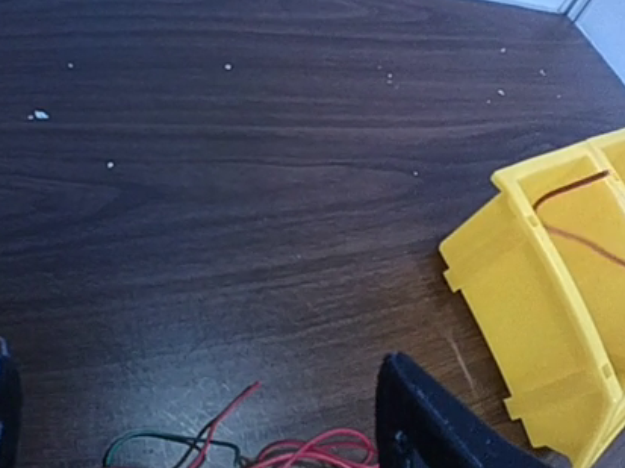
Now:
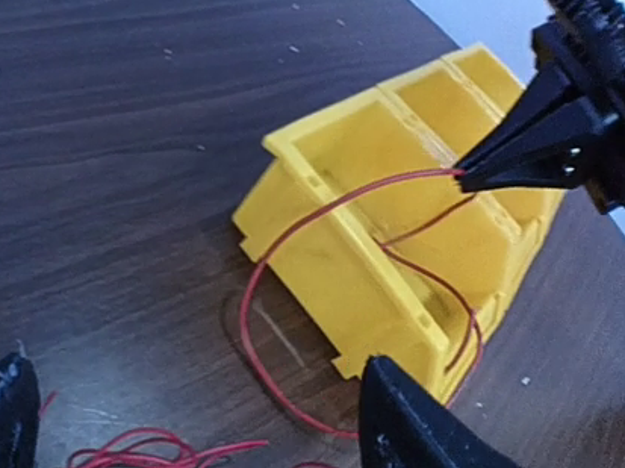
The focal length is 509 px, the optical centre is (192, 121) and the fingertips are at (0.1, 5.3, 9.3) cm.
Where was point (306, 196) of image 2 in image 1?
[522, 234]
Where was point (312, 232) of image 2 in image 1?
[518, 271]
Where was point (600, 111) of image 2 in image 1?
out of view
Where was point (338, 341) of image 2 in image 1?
[512, 382]
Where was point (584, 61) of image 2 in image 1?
out of view
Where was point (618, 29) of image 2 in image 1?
out of view
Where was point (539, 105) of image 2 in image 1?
out of view
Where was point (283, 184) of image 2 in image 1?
[500, 219]
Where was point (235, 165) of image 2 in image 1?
[444, 196]
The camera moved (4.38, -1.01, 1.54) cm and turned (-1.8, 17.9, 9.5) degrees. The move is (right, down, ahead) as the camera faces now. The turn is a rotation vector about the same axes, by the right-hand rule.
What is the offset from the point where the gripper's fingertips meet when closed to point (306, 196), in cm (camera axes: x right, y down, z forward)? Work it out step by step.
Same point in image 1: (522, 234)
Lens distortion: too large to triangulate
Estimated depth ≈ 25.5 cm
Right of the camera = (x − centre x) × depth ÷ focal length = (306 − 192) × 25.5 ÷ 509 = 5.7 cm
Down from the camera = (y − centre y) × depth ÷ focal length = (196 − 121) × 25.5 ÷ 509 = 3.8 cm
Offset = (right, down, depth) − fingertips = (5.7, 3.8, 25.5) − (0.1, 5.3, 9.3) = (5.6, -1.5, 16.2) cm
Would closing now pinch that exact spot? no
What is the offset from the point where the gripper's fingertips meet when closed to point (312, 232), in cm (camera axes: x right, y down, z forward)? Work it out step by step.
Same point in image 1: (518, 271)
Lens distortion: too large to triangulate
Estimated depth ≈ 25.8 cm
Right of the camera ≈ 6.3 cm
Down from the camera ≈ 5.8 cm
Offset = (right, down, depth) − fingertips = (6.3, 5.8, 25.8) − (0.1, 5.3, 9.3) = (6.2, 0.5, 16.5) cm
Would closing now pinch that exact spot? no
